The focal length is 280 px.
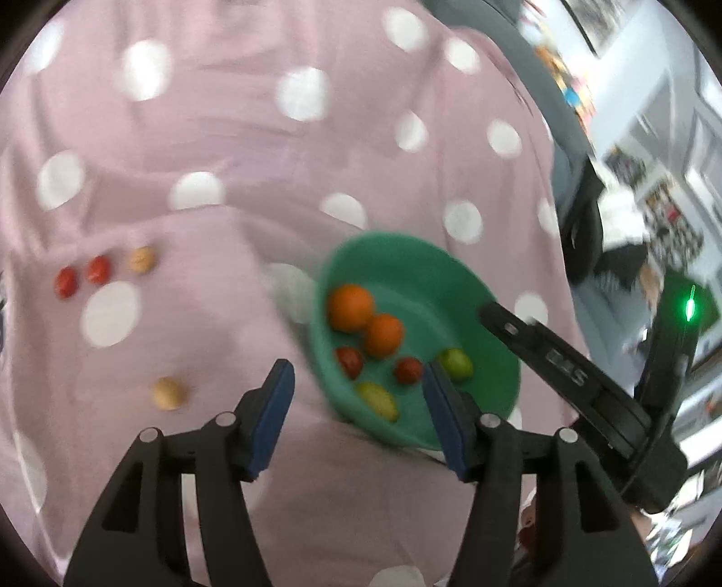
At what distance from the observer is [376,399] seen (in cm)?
20.9

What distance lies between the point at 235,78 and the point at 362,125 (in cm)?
19.1

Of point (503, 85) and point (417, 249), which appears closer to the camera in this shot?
point (417, 249)

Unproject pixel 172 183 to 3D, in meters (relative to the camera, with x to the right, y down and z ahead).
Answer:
(-0.232, -0.136, 0.265)

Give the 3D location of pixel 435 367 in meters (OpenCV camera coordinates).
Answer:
(0.030, 0.030, 0.108)

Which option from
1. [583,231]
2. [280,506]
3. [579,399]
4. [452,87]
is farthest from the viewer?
[583,231]

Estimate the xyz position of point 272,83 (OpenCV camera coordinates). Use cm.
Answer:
(-10.0, -23.7, 23.7)

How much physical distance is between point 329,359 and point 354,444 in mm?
69

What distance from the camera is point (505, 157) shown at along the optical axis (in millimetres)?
408

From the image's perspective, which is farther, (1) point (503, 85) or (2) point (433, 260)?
(1) point (503, 85)

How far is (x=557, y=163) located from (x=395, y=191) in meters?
0.65

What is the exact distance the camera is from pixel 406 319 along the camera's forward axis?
0.31 m

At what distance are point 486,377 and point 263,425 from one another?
24.7 centimetres

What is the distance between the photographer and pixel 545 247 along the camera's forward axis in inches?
16.27

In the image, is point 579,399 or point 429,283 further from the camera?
point 429,283

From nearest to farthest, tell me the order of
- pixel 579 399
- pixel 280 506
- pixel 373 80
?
pixel 579 399
pixel 280 506
pixel 373 80

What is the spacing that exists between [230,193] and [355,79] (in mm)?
218

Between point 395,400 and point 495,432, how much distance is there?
19.2 cm

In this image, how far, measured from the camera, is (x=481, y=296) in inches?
11.23

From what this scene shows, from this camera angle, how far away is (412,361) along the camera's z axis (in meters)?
0.25

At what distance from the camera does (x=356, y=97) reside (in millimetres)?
301

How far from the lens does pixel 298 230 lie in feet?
1.02

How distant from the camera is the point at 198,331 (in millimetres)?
212
